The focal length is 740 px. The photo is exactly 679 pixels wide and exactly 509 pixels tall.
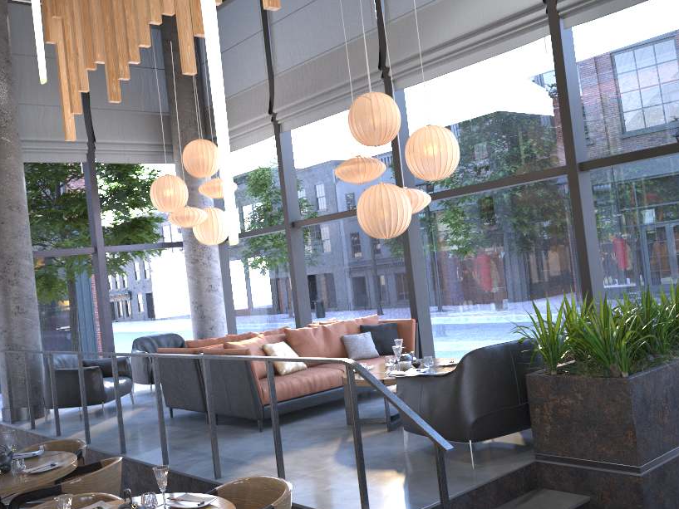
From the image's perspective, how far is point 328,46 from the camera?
8.69 meters

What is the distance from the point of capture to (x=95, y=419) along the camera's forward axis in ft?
26.7

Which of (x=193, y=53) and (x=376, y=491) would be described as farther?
(x=193, y=53)

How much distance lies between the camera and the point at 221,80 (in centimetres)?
275

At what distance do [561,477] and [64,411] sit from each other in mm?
6522

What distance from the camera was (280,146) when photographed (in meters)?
9.51

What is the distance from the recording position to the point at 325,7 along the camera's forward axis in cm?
870

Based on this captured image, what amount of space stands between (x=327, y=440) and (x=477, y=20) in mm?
4117

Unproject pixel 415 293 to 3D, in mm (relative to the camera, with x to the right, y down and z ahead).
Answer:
(809, 418, 7901)

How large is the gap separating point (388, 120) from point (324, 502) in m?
3.34

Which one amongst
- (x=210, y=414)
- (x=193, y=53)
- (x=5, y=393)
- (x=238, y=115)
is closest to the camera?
(x=210, y=414)

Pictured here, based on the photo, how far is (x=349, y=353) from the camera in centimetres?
759

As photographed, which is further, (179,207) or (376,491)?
(179,207)

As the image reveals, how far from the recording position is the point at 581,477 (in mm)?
4477

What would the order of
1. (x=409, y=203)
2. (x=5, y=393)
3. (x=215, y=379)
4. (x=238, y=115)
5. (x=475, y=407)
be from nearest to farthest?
(x=475, y=407)
(x=409, y=203)
(x=215, y=379)
(x=5, y=393)
(x=238, y=115)

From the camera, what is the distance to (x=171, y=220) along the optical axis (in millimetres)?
8673

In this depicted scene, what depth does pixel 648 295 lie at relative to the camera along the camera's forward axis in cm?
473

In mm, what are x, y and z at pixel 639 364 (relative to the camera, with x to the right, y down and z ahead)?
(1976, 728, 4881)

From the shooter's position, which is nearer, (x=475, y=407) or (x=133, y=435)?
(x=475, y=407)

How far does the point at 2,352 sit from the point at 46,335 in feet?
31.6

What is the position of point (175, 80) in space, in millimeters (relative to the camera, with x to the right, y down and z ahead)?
(-2340, -2494, 10496)

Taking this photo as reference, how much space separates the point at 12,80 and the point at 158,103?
2244 millimetres

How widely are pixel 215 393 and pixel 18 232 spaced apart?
3.64 meters
